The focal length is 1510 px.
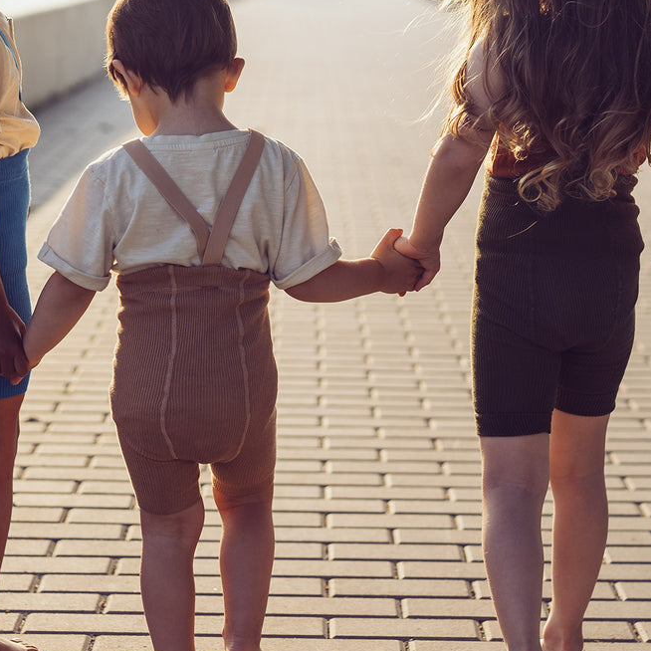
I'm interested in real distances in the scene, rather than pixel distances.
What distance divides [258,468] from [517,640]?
0.58 meters

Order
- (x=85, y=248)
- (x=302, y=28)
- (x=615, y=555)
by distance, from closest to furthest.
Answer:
(x=85, y=248)
(x=615, y=555)
(x=302, y=28)

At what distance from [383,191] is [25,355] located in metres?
6.96

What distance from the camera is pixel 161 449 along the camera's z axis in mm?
2814

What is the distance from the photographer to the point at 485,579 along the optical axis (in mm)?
3790

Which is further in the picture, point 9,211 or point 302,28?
point 302,28

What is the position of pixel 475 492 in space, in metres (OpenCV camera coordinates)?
(0.44, 0.49, 4.47)

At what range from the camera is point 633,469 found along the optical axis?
15.3 ft

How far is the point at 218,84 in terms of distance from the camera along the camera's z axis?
109 inches

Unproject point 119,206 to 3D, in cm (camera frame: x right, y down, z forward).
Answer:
(-37, -21, 271)

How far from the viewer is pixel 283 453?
477 cm

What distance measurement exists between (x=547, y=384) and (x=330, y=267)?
48cm

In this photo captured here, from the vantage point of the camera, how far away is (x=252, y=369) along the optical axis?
9.25ft

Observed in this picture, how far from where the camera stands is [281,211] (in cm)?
277

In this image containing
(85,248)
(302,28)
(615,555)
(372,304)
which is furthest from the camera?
(302,28)

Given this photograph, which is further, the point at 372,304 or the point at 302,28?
the point at 302,28

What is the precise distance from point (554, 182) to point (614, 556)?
1472mm

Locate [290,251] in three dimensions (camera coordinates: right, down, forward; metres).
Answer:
(-0.07, -0.14, 2.79)

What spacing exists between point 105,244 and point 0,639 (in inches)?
38.1

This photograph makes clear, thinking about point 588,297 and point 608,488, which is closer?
point 588,297

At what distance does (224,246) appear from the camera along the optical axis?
8.90 ft

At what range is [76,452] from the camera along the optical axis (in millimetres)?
4663

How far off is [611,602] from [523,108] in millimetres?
1395
